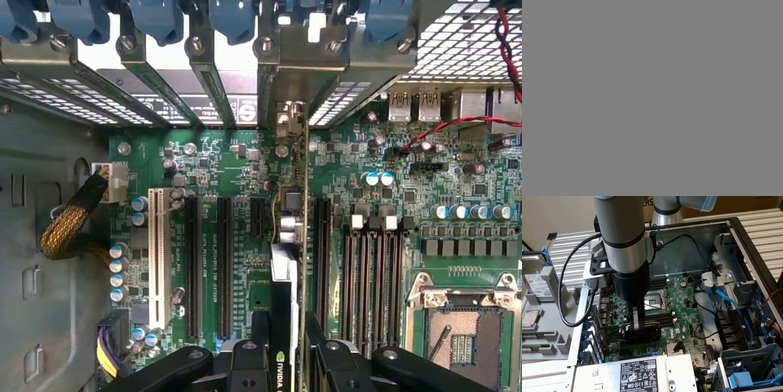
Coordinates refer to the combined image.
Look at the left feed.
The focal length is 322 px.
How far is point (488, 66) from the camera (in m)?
0.149
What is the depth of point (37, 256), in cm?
15.2
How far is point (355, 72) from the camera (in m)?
0.101
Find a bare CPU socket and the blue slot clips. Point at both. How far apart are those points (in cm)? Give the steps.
Bare CPU socket: at (461, 331), depth ≈ 20.9 cm
Blue slot clips: at (237, 15), depth ≈ 8.2 cm
Offset in the image plane ≈ 19.3 cm
Depth offset = 20.9 - 8.2 = 12.7 cm
Total distance = √(offset in the image plane² + depth offset²) = √(19.3² + 12.7²) = 23.1 cm
